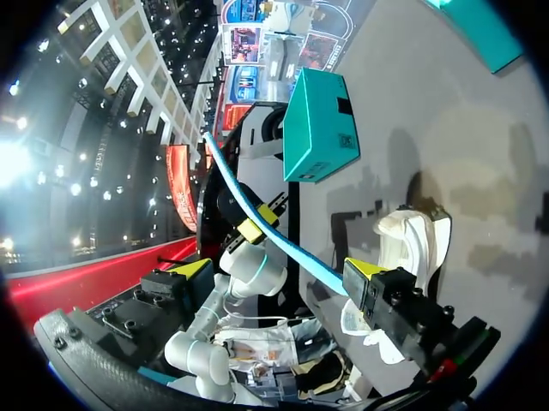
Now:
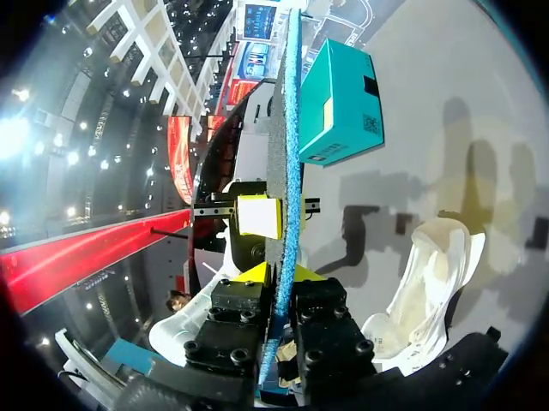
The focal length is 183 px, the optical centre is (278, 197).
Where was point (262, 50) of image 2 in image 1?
[251, 73]
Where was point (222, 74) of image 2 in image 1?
[215, 100]
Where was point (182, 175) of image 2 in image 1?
[184, 203]
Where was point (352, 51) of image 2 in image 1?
[326, 76]
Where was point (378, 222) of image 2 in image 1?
[358, 224]
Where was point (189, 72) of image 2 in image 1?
[182, 100]
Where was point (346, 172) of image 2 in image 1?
[334, 185]
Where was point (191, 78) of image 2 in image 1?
[185, 106]
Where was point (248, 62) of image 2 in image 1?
[239, 86]
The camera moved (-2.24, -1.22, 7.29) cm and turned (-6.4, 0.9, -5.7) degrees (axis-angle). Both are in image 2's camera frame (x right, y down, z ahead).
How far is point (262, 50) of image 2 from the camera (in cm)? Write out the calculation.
Match in image 1: (251, 73)
Lens distortion: too large to triangulate
Depth by eye ~ 546.4 cm
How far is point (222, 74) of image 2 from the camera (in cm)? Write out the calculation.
Match in image 1: (215, 100)
Lens distortion: too large to triangulate
Depth by eye ~ 617.6 cm
